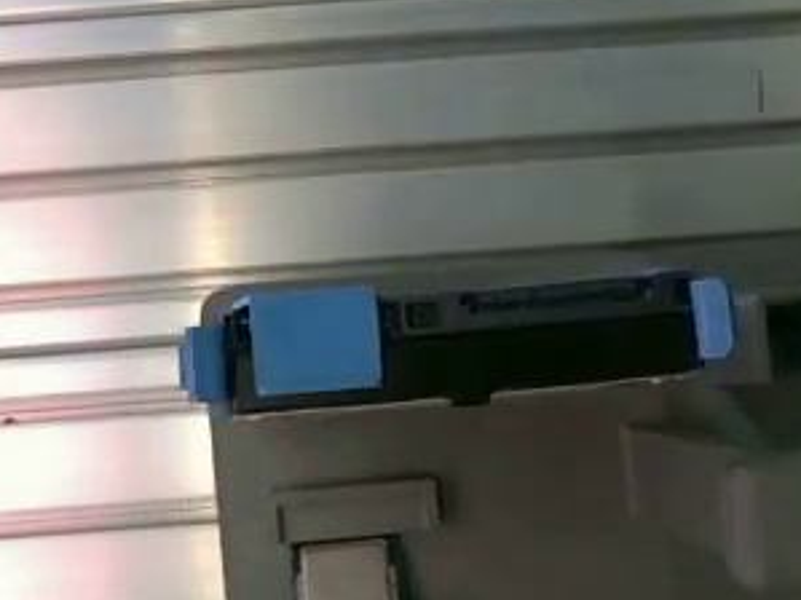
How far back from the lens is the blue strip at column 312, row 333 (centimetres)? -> It's 21.8 centimetres away.
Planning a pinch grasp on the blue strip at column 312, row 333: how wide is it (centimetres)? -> That'd be about 2.6 centimetres.
